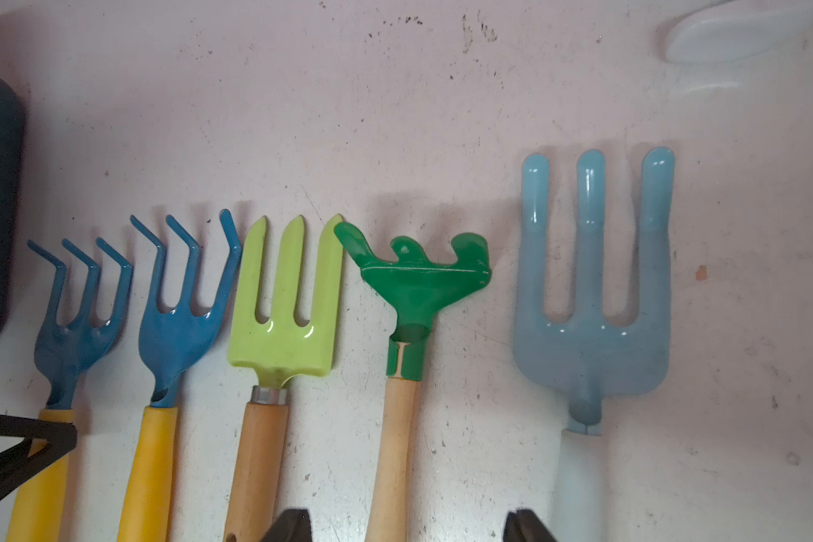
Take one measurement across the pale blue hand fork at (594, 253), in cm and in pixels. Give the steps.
Actual size ≈ 11.7 cm
Edges: (590, 433), (597, 150)
Apparent size = sqrt((597 - 590)^2 + (433 - 150)^2) = 283 px
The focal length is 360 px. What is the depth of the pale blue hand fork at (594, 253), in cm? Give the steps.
Distance from the camera = focal length * actual size / apparent size = 360 * 11.7 / 283 = 14.9 cm
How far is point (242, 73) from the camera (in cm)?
25.2
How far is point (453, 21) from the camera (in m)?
0.212
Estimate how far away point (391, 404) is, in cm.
17.7
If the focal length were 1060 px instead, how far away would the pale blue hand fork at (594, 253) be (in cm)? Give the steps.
Distance from the camera = focal length * actual size / apparent size = 1060 * 11.7 / 283 = 43.8 cm
